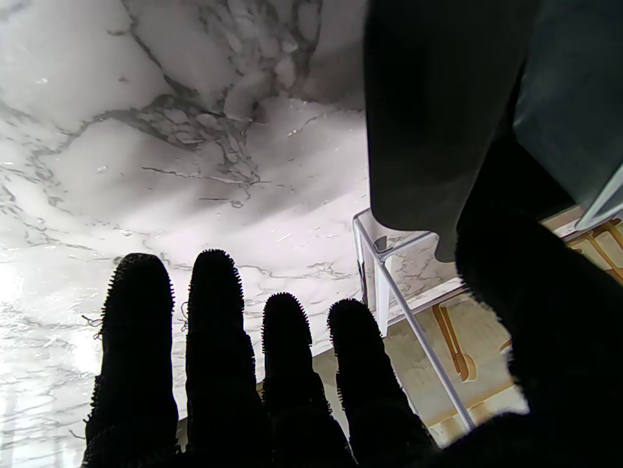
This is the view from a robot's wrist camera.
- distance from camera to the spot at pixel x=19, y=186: 12.2cm
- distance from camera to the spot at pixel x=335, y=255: 26.9cm
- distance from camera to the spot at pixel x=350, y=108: 15.3cm
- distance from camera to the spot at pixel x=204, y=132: 13.4cm
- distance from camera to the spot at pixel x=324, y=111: 14.9cm
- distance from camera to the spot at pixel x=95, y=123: 11.5cm
